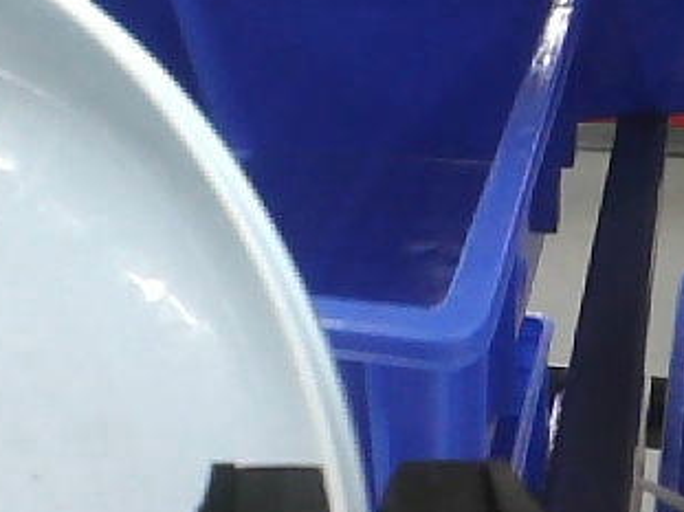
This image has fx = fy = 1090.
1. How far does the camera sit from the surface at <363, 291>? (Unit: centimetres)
around 70.7 centimetres
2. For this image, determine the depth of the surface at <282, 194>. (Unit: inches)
around 32.8 inches
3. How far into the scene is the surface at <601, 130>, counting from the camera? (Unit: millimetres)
around 860 millimetres
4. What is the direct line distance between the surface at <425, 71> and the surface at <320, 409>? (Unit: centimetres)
around 69.7 centimetres
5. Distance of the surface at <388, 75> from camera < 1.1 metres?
yep
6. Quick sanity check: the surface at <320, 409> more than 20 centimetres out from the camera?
nope
